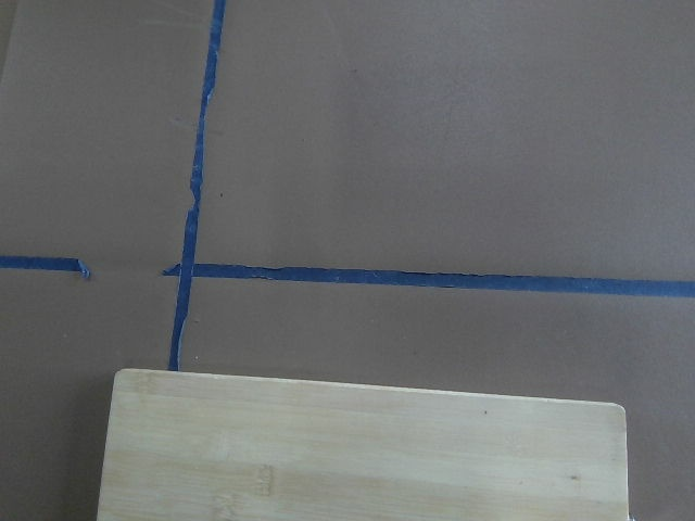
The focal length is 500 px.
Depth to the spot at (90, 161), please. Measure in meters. 0.409
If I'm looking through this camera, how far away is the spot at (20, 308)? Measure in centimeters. 39.5
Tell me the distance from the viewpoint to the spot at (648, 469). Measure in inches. 12.1
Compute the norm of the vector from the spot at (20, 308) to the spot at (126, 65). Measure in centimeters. 21.6
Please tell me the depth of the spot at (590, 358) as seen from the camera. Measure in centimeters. 32.5
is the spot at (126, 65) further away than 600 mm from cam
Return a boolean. false
